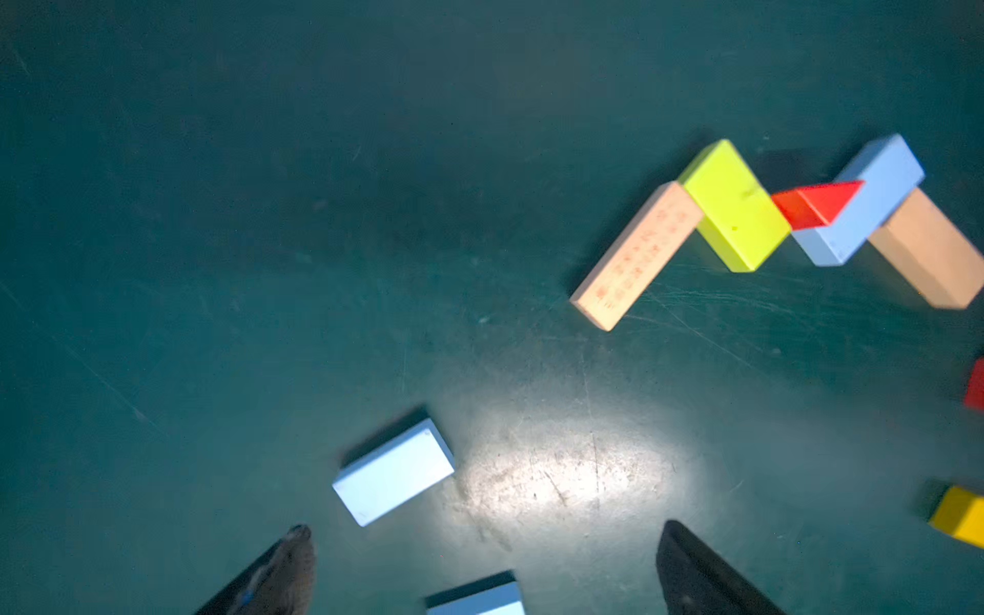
Which of the image's two halves, left or right, should you print if you want the skewed blue block at column 886, row 165 out of the print? Return JSON.
=> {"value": "left"}
To separate the skewed blue block at column 886, row 165 from the gripper, is it good advice to move the skewed blue block at column 886, row 165 toward the camera image's left? Return JSON.
=> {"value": "no"}
If each half of the frame held a separate inventory, which half's inventory, right or left, would be missing the lime green block at column 743, row 227? Return JSON.
=> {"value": "left"}
